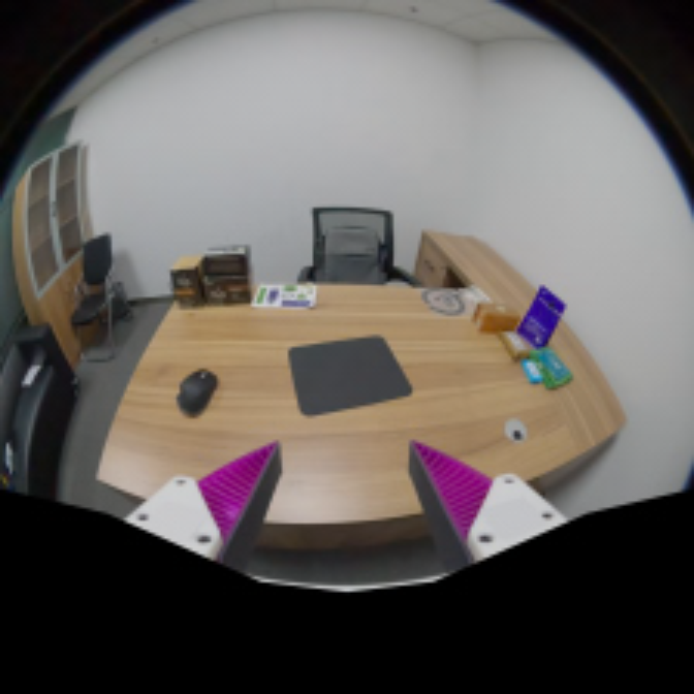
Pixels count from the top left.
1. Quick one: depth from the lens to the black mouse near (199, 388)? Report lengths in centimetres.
Approximately 49.9 centimetres.
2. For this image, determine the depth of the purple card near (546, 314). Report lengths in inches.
I'd say 28.3 inches.
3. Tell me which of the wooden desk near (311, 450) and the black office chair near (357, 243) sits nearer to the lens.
Going with the wooden desk.
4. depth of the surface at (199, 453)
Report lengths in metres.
Around 0.431 metres.
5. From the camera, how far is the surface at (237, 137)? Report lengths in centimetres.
The depth is 128.4 centimetres.
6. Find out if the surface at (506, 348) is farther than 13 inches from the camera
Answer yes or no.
yes
